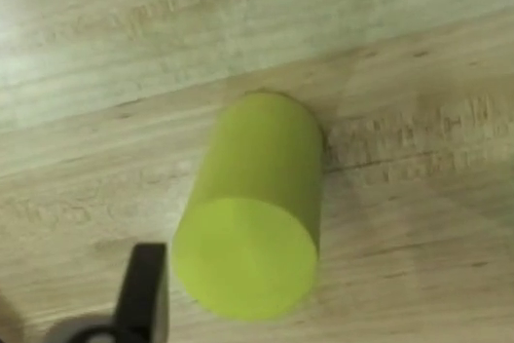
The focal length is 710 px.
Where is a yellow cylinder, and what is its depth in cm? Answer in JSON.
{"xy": [247, 232], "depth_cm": 17.8}
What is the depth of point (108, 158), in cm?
25.9
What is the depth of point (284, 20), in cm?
22.7
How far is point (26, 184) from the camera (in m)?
0.27
